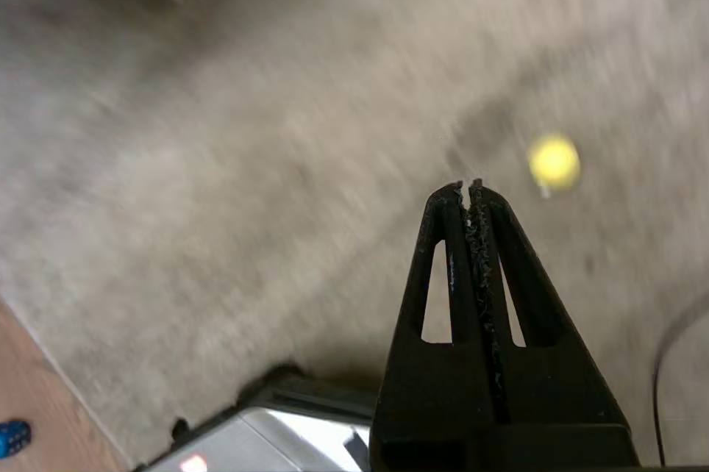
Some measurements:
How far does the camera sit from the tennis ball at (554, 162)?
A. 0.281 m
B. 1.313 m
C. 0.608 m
C. 0.608 m
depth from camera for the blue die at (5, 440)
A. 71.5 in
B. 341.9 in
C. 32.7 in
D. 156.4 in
C. 32.7 in
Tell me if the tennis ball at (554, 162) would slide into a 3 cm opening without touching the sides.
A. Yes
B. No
B. No
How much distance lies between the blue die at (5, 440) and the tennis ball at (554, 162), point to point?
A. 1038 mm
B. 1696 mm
A. 1038 mm
